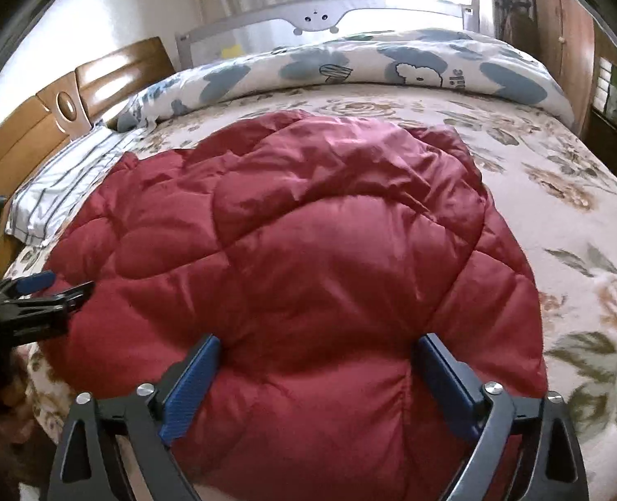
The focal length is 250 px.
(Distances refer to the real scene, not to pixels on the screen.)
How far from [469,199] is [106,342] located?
0.750 ft

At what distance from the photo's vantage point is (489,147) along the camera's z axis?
1.133 feet

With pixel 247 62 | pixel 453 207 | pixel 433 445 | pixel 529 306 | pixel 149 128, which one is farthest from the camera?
pixel 149 128

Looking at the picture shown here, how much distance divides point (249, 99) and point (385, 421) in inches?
37.12

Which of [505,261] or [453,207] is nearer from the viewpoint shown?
[505,261]

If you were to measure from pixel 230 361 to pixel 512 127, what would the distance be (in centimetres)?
70.0

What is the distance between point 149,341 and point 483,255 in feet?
0.57

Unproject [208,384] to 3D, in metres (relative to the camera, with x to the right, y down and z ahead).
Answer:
(-0.042, 0.055, 0.089)

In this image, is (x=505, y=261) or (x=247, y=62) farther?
(x=247, y=62)

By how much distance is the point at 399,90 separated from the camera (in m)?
0.60

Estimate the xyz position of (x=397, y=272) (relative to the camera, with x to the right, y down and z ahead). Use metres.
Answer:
(0.038, 0.009, 0.103)

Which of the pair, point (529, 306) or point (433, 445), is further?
point (529, 306)

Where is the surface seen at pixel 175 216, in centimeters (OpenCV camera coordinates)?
(-8.2, -2.2, 13.9)

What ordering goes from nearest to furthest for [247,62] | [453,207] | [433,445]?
[433,445] < [453,207] < [247,62]

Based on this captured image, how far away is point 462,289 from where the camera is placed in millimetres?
104

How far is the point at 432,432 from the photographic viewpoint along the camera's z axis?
0.224 ft

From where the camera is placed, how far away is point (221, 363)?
10.1 centimetres

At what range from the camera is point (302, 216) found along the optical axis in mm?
124

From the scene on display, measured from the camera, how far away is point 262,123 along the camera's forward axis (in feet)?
0.69

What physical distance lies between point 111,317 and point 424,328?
0.15 m

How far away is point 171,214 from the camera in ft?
0.46

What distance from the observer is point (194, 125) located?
0.67m

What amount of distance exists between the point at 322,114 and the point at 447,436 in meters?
0.58
